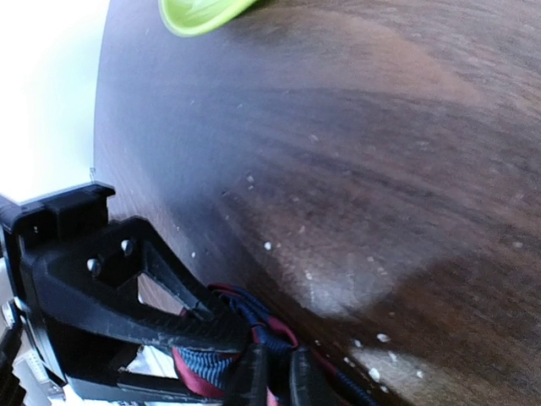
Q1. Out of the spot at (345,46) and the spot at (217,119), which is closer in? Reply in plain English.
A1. The spot at (345,46) is in front.

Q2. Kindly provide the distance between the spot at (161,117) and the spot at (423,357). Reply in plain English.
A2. That's roughly 19.9 cm.

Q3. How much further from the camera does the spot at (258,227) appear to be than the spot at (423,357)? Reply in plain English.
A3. 4.9 cm.

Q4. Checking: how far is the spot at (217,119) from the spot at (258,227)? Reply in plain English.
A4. Estimated: 5.4 cm.

